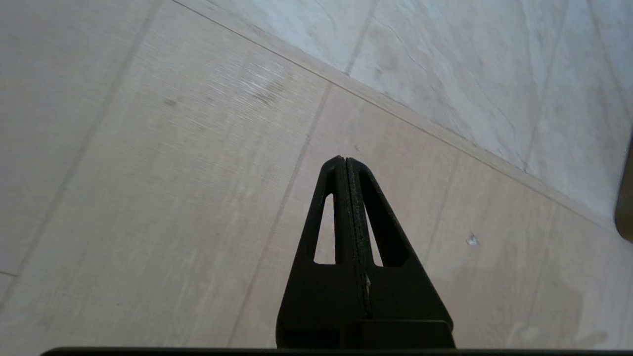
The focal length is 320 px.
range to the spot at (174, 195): 25cm.
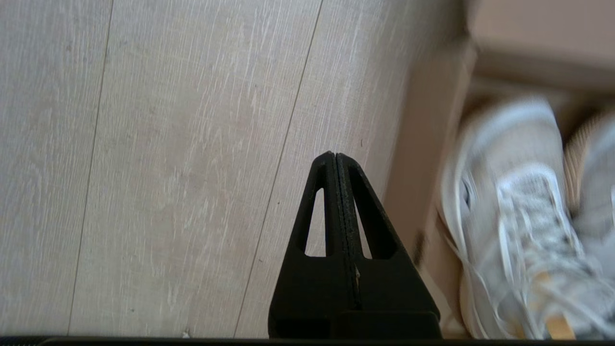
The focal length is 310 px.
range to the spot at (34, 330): 39cm.
